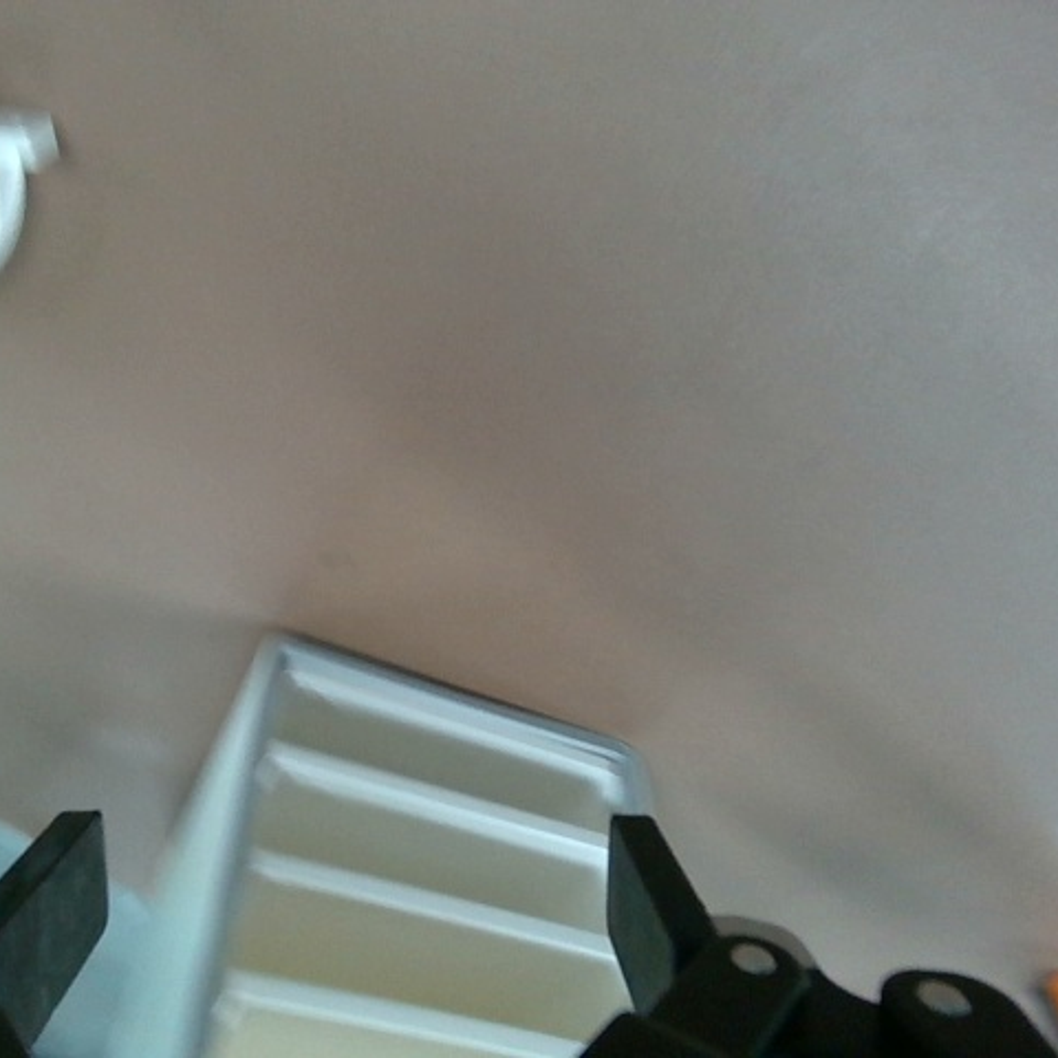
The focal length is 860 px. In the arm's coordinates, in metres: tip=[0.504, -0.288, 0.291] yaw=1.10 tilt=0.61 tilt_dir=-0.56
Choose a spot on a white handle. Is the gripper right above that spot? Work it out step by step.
White handle: pixel (14, 144)
Spot straight below the gripper: (422, 259)
Gap right in the image ≈ -0.169 m
Gap up in the image ≈ 0.056 m
Image right, in the arm's axes = (cos(yaw), sin(yaw)) = (cos(1.10), sin(1.10)) = (0.454, 0.891)
Image up, in the arm's axes = (-sin(yaw), cos(yaw)) = (-0.891, 0.454)
Move = gap right × image right + gap up × image up = -0.169 × (0.454, 0.891) + 0.056 × (-0.891, 0.454) = (-0.127, -0.125) m
Goal = tip + move = (0.504, -0.288) + (-0.127, -0.125) = (0.377, -0.413) m
Distance to move = √((-0.127)² + (-0.125)²) = 0.178 m
Lined up (within 0.02 m)? 0.178 ≥ 0.02, so no
